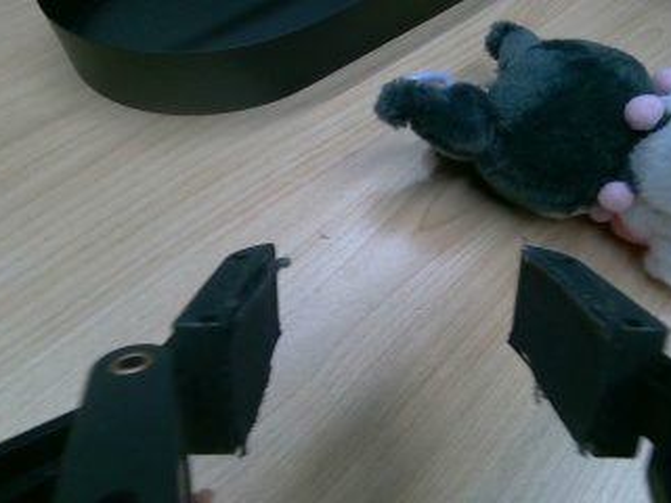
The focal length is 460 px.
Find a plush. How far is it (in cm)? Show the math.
Pixel: (590, 139)
Opposite edges: (554, 217), (637, 59)
Size in the image = √((637 - 554)² + (217 - 59)²) = 178 px
Physical size ≈ 5.8 cm
Depth = focal length · physical size / size in the image = 460 · 5.8 / 178 = 15.0 cm
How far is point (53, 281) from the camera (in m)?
0.156
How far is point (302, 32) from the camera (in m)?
0.197
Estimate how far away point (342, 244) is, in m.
0.166
